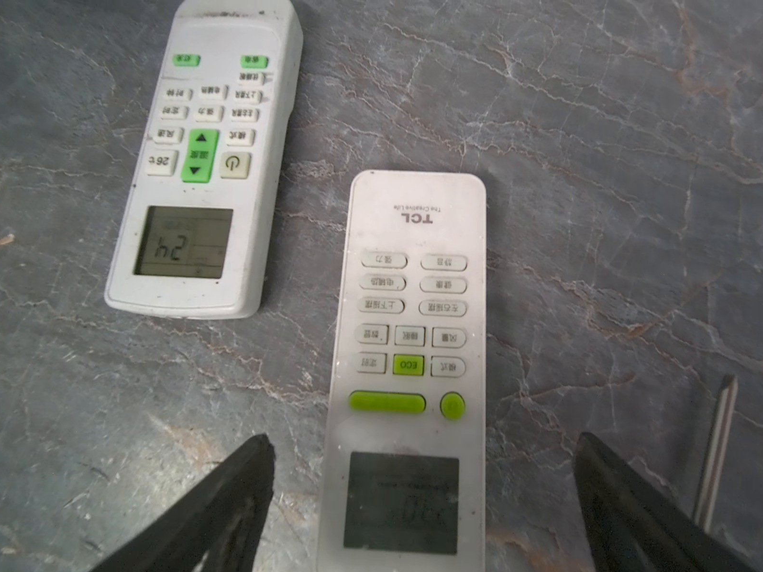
Q: How much space is there between your fingertips and the white TCL remote control at (403, 467)? No need to be exact. Say it as you would aloud.
A: Two centimetres
